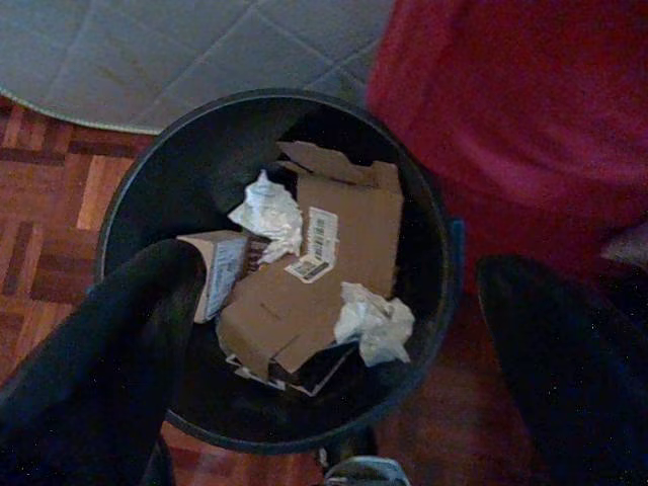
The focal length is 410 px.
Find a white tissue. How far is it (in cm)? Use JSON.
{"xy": [268, 213], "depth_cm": 47.0}
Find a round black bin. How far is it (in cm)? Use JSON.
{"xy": [221, 402], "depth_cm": 36.7}
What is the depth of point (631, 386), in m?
0.06
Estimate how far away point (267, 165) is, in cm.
45.9
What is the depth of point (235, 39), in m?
0.41
